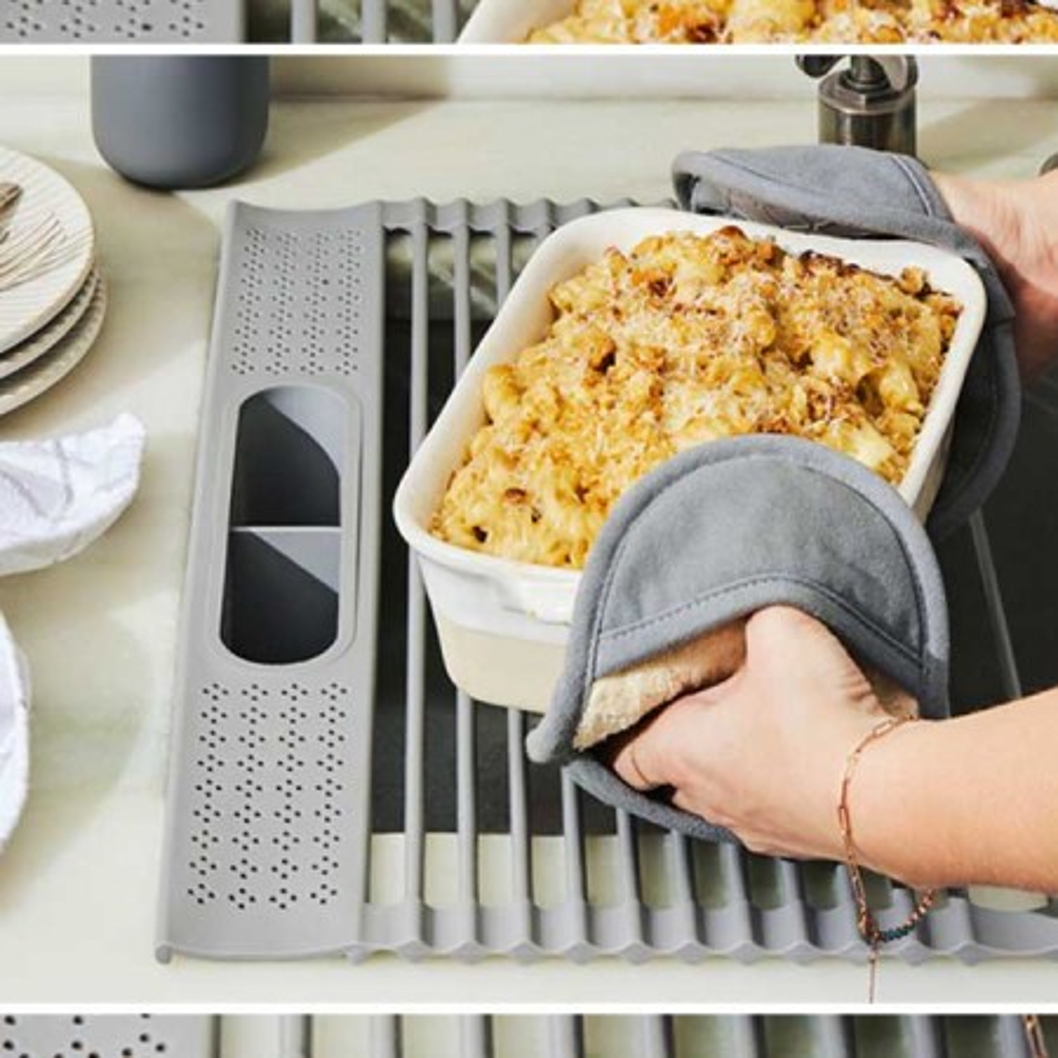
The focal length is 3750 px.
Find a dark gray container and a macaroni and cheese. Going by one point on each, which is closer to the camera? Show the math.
Dark gray container: pixel (179, 116), depth ≈ 200.9 cm
Macaroni and cheese: pixel (690, 382), depth ≈ 173.0 cm
Compare the depths: 173.0 < 200.9
Closer: macaroni and cheese
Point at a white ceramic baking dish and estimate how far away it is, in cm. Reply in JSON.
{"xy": [541, 600], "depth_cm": 165.5}
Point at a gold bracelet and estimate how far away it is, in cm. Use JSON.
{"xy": [854, 864], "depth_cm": 160.1}
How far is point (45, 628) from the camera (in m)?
1.78
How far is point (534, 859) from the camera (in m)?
1.69
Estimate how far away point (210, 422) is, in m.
1.87
